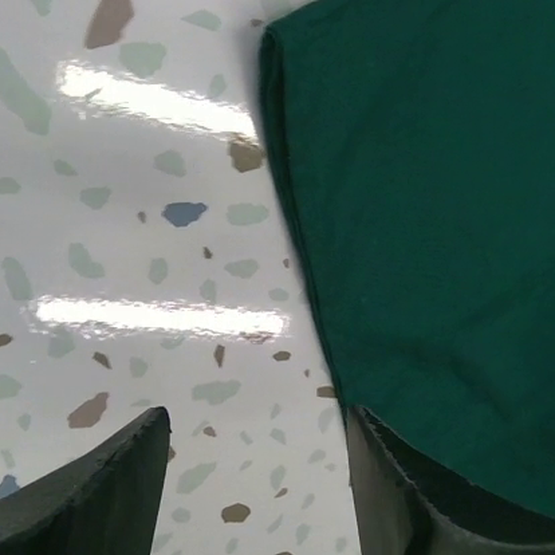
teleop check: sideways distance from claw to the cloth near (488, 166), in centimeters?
Right by 12.4 cm.
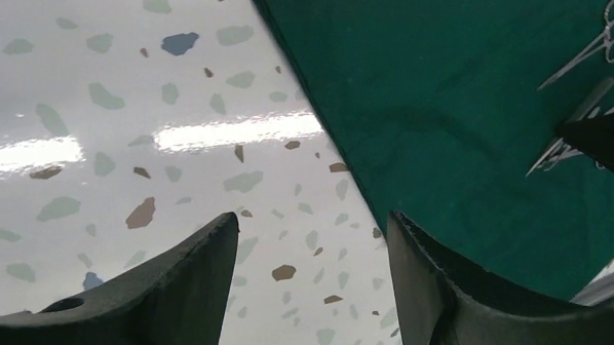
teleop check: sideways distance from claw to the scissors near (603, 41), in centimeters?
Right by 27.0 cm.
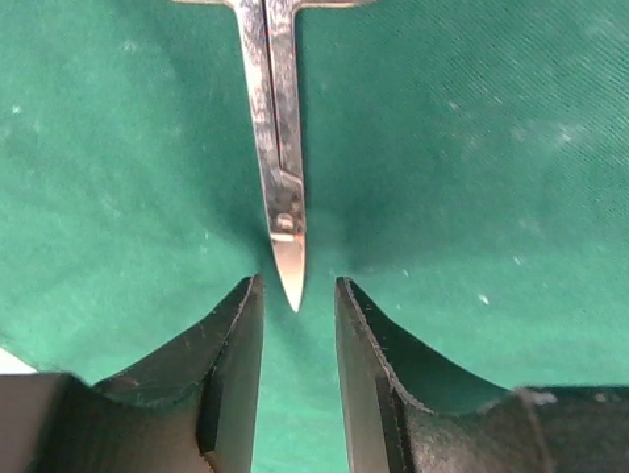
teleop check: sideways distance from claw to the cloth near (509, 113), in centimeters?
Right by 4.3 cm.
